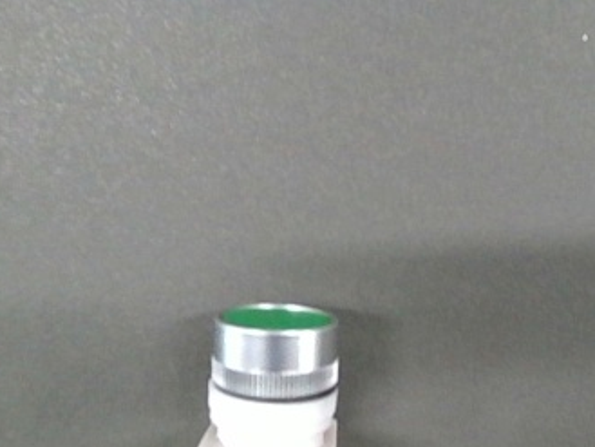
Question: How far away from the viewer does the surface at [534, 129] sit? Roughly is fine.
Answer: 164 millimetres.

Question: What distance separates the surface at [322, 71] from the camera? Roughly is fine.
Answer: 167 millimetres.

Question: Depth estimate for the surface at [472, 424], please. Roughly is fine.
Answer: 170 millimetres.

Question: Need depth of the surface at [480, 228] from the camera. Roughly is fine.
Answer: 167 millimetres.

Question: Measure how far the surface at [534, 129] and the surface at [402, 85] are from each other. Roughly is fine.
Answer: 33 millimetres.

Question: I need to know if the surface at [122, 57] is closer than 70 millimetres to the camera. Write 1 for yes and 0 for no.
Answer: 0

